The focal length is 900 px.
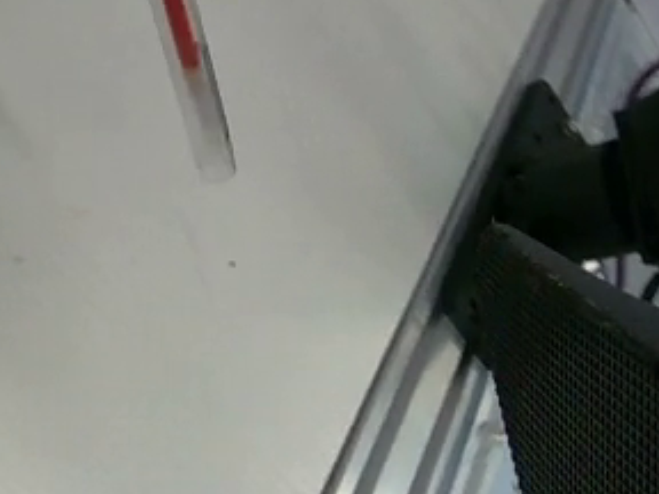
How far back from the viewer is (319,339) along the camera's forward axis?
398 millimetres

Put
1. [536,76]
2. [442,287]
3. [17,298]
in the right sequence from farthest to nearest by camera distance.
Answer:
[536,76]
[442,287]
[17,298]

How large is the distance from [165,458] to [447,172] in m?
0.242

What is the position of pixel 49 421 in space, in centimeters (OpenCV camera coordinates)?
(-9.2, 5.7, 29.3)

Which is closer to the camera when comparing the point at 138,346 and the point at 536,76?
the point at 138,346

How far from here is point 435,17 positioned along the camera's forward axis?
0.525 meters

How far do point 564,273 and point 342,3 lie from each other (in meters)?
0.358

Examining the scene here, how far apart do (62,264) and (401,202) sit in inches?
8.04

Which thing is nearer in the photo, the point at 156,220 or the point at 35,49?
the point at 35,49

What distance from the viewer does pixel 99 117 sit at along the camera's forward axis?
0.328 m

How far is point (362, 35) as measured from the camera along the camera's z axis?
465mm

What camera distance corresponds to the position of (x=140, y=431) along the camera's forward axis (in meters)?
0.320

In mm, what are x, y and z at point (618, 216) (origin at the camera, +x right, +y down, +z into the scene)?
(146, -17, 480)

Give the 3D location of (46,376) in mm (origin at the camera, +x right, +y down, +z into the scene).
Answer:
(-94, 43, 295)

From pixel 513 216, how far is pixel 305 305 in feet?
0.546

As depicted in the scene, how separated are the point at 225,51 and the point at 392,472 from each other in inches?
7.89

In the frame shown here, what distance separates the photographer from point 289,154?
40.5 cm

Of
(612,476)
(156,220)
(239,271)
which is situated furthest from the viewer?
(239,271)

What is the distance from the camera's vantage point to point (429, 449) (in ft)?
1.439

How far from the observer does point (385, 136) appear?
1.521 ft

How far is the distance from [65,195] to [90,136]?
0.027 m

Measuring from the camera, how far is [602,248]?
1.625 ft
